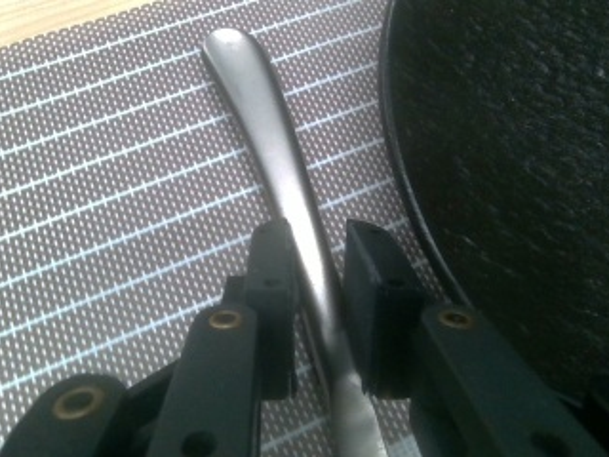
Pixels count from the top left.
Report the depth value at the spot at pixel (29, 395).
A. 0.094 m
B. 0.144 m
A. 0.094 m

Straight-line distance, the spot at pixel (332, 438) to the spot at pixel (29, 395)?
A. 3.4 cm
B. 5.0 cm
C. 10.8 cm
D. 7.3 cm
D. 7.3 cm

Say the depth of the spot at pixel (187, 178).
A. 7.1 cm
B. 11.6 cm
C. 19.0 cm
B. 11.6 cm

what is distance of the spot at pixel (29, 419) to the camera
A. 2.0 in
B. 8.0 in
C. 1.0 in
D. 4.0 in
A. 2.0 in

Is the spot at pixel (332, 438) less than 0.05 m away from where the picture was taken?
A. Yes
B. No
B. No

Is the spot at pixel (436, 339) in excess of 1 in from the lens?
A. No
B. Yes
B. Yes

